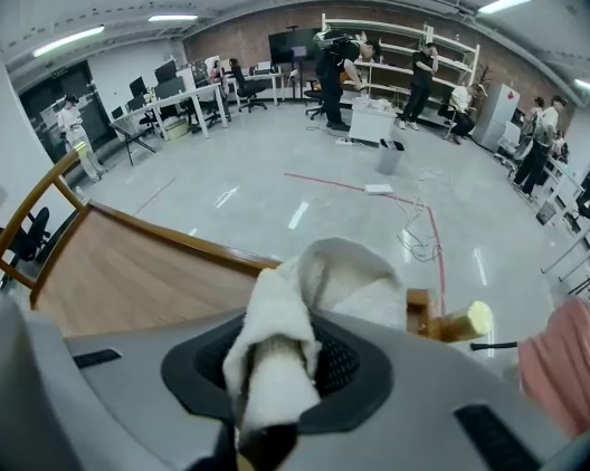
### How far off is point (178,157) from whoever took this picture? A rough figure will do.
1.8 meters

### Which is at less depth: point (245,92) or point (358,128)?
point (358,128)

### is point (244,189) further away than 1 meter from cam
yes

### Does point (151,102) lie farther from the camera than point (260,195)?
yes

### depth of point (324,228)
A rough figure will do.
1.0 meters

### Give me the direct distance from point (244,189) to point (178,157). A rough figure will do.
1.4 meters

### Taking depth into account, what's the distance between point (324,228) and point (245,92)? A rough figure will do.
3.5 meters

